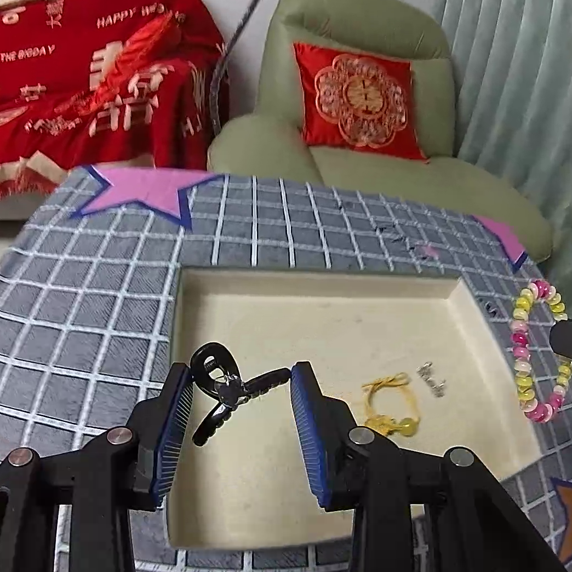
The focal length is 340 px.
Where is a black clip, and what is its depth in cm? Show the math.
Pixel: (227, 388)
Edge pixels: (198, 349), (240, 404)
Apparent size = √((240 - 198)² + (404 - 349)²) = 69 px
Physical size ≈ 2.5 cm
Depth = focal length · physical size / apparent size = 340 · 2.5 / 69 = 12.3 cm
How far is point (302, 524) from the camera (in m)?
0.168
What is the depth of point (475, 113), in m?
0.967
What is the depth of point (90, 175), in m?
0.436
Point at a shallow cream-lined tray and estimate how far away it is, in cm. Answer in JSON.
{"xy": [239, 492], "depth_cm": 18.1}
